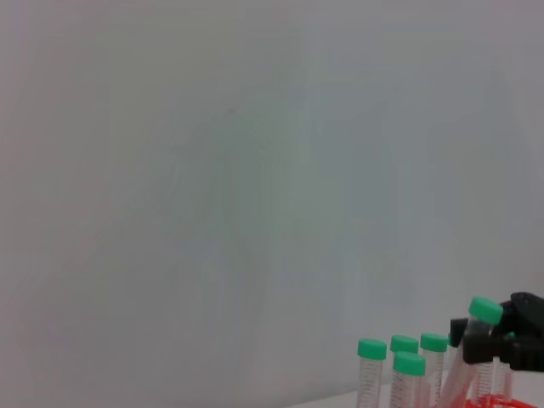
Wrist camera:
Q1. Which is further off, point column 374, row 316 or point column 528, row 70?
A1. point column 528, row 70

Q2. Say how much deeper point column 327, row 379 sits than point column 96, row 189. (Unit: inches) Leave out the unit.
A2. 7.1

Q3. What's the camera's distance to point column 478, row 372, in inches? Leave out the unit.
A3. 17.6

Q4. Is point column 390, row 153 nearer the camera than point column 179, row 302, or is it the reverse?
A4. point column 179, row 302

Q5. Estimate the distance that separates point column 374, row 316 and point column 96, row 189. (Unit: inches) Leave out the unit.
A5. 15.5

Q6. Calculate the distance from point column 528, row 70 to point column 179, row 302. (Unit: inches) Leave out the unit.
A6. 26.6

